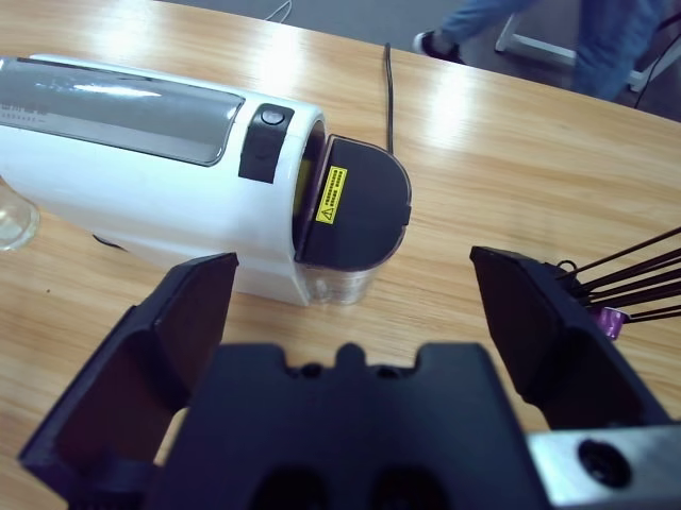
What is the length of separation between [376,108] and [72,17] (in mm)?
502

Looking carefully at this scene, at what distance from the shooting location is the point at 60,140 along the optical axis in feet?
0.566

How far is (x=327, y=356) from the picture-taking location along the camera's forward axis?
35.8 cm

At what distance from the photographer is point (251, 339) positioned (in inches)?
14.12

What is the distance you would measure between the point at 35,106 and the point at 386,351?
347 millimetres

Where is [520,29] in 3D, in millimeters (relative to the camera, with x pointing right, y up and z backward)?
(837, 1180, -1517)

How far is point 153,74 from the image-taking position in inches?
7.40

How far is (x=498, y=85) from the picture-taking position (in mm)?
484

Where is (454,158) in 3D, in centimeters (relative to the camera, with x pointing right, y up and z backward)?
(14.8, 15.6, -44.3)

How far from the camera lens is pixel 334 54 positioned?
47.7 centimetres

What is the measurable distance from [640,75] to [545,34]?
0.489 meters

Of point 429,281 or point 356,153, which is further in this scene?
point 429,281

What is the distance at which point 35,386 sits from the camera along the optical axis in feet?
1.078

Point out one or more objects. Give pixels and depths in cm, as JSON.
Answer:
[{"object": "white coffee machine", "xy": [160, 159], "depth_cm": 17.2}]

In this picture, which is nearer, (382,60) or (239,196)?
(239,196)

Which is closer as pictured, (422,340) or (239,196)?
(239,196)

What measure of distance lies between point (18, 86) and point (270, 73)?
0.348 metres

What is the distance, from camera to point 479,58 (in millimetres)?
1491
